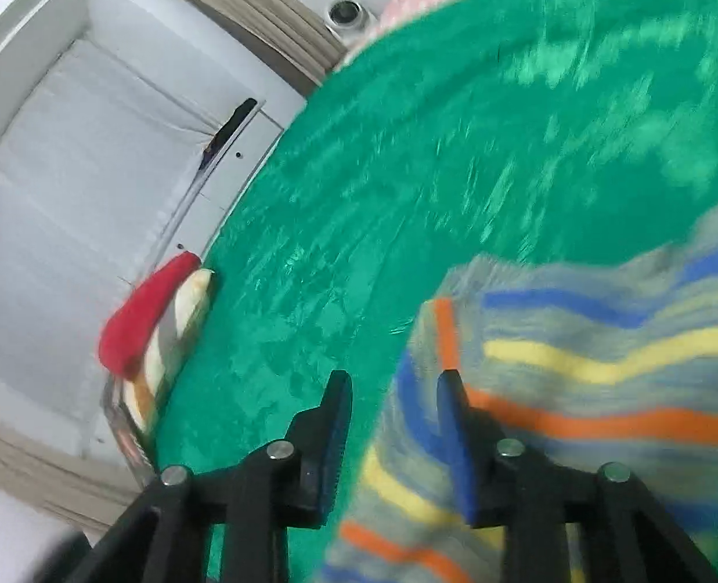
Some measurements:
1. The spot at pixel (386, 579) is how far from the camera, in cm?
11.1 cm
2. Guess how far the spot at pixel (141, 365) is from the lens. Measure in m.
0.501 m
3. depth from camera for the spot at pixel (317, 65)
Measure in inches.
69.0 in
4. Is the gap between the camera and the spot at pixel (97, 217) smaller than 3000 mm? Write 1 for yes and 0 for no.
1
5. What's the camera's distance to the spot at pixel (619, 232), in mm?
135 mm
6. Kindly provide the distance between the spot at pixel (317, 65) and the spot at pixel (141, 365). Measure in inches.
74.1 in
